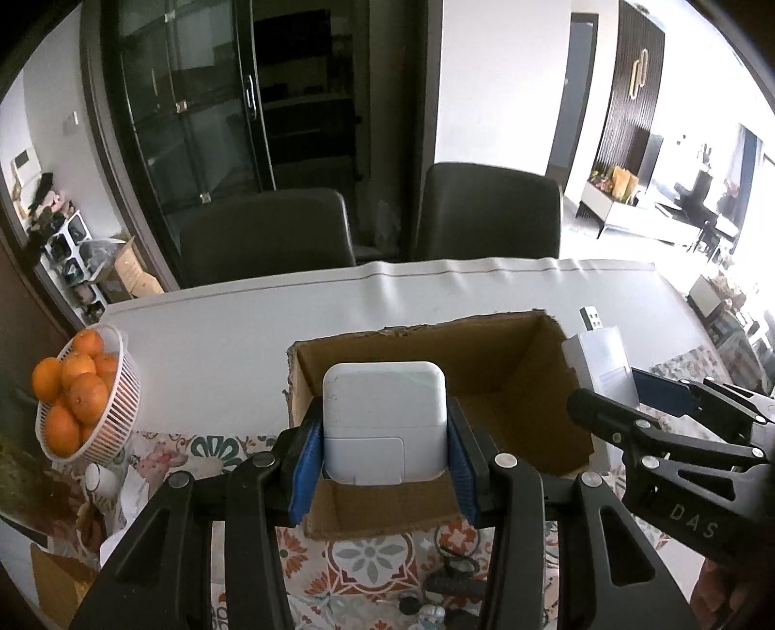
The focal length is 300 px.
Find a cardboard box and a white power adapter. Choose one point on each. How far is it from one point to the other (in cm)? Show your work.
Cardboard box: pixel (504, 368), depth ≈ 30.3 cm
White power adapter: pixel (383, 412), depth ≈ 9.6 cm
Offset in the image plane ≈ 13.1 cm
Depth offset = 30.3 - 9.6 = 20.7 cm
Distance = sqrt(offset in the image plane^2 + depth offset^2) = sqrt(13.1^2 + 20.7^2) = 24.5 cm
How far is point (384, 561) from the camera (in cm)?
23.6
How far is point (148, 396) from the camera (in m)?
0.346
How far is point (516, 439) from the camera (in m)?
0.308
